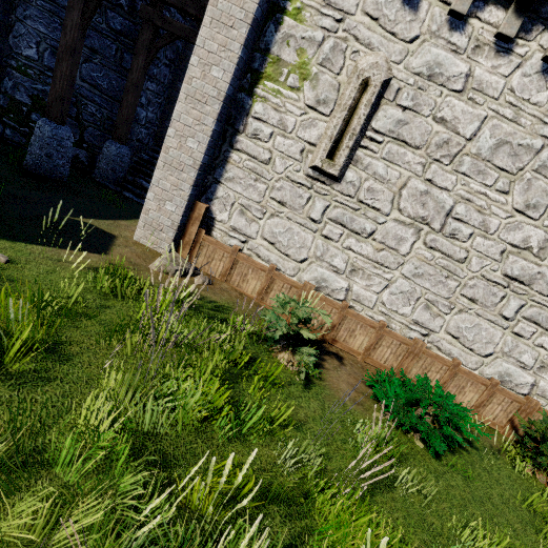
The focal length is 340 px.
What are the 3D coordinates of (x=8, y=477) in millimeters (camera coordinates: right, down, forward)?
(-2091, 1617, 2684)

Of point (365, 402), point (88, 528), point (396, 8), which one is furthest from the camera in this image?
point (396, 8)

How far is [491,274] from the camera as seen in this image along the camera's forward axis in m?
7.37

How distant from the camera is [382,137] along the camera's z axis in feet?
24.2

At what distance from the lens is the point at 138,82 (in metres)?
11.6

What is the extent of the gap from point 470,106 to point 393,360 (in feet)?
18.9

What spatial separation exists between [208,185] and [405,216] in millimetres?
4689

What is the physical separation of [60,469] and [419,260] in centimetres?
734

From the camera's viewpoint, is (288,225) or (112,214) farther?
(112,214)

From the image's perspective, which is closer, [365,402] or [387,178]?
[365,402]

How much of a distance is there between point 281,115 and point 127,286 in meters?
4.93

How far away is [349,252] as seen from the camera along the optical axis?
314 inches

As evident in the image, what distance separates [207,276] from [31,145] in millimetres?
6089

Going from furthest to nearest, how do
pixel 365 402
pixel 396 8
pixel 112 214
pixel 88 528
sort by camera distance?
pixel 112 214 > pixel 396 8 > pixel 365 402 > pixel 88 528

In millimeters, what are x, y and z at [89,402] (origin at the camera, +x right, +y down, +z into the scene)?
(-1786, 1264, 3313)

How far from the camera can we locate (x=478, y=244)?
7324mm

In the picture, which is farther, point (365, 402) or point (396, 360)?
point (396, 360)

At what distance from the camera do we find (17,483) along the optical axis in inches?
105

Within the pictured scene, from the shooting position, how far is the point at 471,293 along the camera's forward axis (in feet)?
24.7

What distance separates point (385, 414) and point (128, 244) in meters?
6.74

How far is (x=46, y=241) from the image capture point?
653 centimetres

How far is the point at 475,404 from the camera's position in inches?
304

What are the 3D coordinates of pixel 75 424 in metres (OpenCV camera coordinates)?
(-1.81, 1.39, 3.10)
